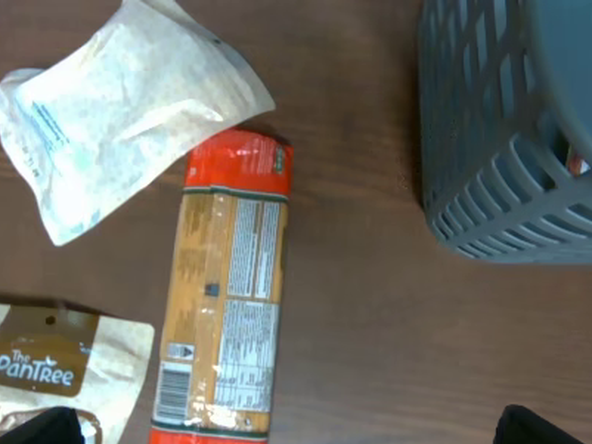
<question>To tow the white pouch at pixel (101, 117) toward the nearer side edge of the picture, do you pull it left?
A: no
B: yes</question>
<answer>B</answer>
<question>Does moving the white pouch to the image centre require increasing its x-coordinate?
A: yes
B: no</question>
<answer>A</answer>
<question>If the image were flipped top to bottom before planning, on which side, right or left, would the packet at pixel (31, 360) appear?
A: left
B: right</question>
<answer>A</answer>
